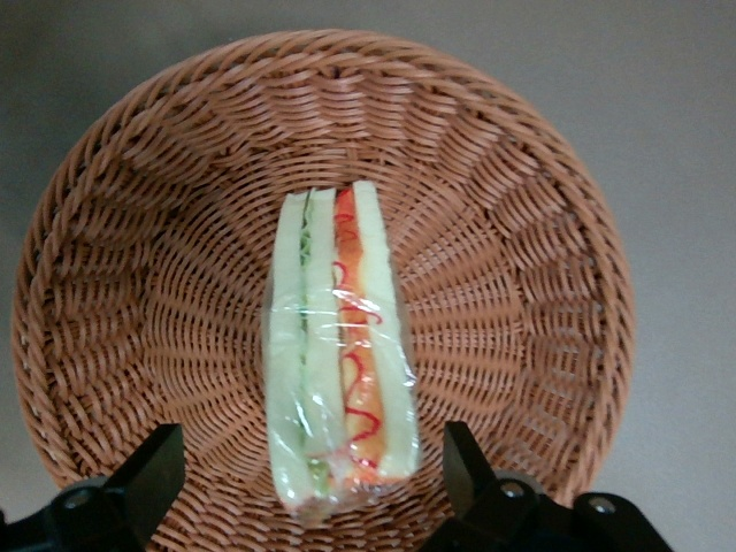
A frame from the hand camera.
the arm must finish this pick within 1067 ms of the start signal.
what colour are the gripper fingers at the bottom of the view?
the gripper fingers are black.

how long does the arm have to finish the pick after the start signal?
1067 ms

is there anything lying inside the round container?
yes, there's a wrapped item lying in it.

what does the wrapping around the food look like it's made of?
clear plastic

ok so point (374, 438) and point (381, 71), which one is further away from the camera in this shot
Point (381, 71).

